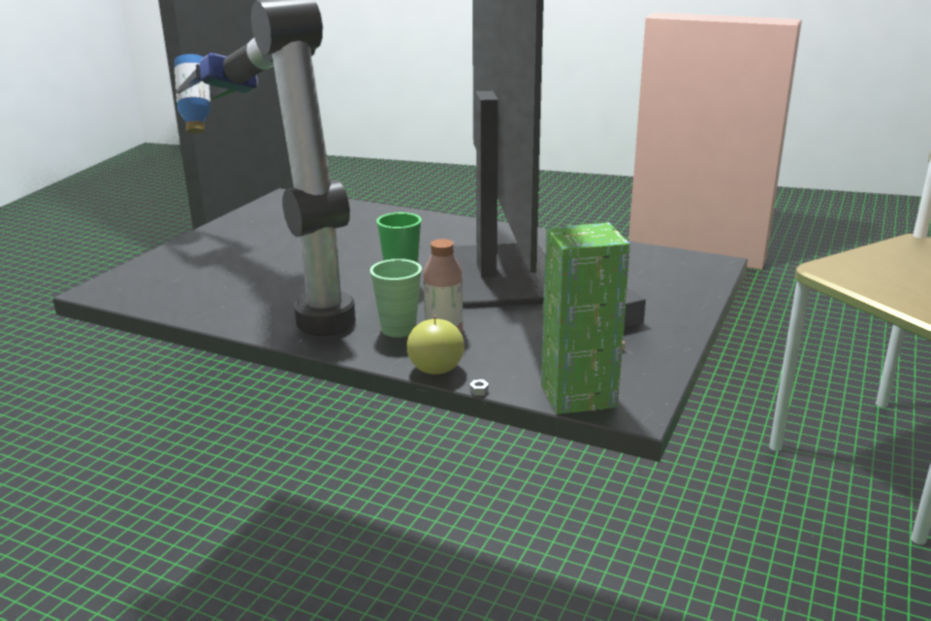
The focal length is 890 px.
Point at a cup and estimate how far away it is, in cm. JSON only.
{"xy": [397, 295], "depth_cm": 116.7}
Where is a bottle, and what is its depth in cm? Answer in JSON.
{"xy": [443, 284], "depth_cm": 116.3}
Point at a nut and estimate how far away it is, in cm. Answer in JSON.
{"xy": [479, 387], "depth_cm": 106.0}
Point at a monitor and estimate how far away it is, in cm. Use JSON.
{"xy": [505, 153], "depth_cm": 120.7}
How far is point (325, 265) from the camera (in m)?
1.18
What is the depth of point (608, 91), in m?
3.92
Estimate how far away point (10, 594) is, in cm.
169.9
